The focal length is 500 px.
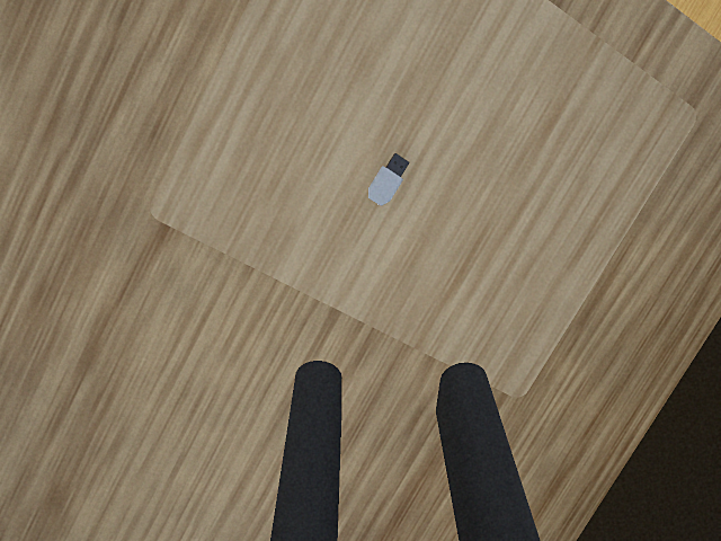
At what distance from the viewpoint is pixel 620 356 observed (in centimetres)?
40.8

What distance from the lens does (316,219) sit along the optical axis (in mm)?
346

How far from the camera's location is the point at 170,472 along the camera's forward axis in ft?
1.221

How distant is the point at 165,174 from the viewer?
32.5 cm

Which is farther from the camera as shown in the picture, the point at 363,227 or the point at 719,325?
the point at 719,325

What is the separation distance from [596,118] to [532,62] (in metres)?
0.064

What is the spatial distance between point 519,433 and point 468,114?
0.845 feet

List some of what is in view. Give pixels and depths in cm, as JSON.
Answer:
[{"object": "plug", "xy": [388, 180], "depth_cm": 33.9}]

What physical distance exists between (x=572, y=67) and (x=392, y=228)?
17.0 cm

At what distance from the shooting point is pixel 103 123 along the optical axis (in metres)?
0.316

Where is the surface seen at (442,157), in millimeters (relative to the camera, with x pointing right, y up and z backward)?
(58, 80, -349)

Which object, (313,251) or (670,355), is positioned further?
(670,355)

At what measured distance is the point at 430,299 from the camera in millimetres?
371

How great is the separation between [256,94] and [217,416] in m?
0.231

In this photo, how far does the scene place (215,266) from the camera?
0.345 metres

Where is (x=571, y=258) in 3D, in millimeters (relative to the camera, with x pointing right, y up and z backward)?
(162, 9, -380)

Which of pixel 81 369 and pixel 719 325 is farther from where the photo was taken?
pixel 719 325

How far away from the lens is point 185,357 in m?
0.356
